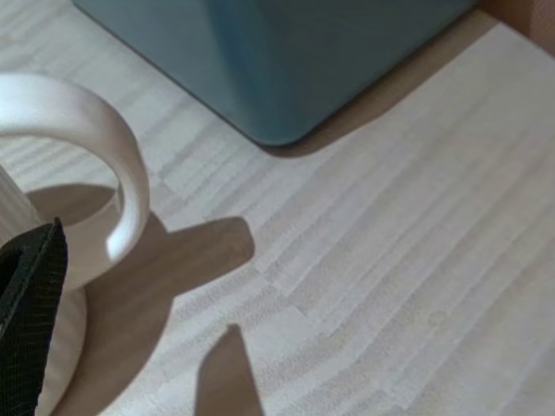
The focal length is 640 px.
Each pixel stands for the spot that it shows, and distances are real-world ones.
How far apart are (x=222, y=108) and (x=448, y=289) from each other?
9.4 centimetres

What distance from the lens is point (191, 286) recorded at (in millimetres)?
193

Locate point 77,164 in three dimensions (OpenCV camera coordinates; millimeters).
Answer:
(-72, -15, 230)

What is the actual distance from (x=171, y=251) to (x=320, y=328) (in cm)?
5.6

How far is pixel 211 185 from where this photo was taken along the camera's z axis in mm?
215

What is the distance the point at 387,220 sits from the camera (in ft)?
0.638

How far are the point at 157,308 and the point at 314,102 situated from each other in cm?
8.0

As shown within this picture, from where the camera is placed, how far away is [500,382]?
159 mm

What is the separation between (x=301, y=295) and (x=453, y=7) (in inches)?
4.49

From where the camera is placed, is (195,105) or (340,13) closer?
(340,13)

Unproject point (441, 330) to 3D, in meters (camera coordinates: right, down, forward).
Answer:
(0.044, 0.033, 0.171)

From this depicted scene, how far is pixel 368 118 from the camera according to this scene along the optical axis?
219mm

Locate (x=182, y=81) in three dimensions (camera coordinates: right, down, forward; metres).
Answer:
(-0.034, -0.044, 0.231)

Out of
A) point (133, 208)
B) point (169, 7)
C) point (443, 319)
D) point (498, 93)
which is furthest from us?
point (498, 93)

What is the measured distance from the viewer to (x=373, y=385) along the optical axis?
164 millimetres

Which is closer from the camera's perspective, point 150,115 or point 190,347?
point 190,347

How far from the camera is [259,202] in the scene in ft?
0.682

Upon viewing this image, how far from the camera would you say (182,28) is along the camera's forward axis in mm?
197

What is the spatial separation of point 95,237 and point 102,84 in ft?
0.367

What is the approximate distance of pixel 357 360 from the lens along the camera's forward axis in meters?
0.169

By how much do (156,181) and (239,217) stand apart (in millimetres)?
36

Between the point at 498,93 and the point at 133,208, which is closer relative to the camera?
the point at 133,208

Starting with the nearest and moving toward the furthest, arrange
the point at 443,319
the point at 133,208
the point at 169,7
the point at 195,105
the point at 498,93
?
the point at 133,208
the point at 443,319
the point at 169,7
the point at 498,93
the point at 195,105
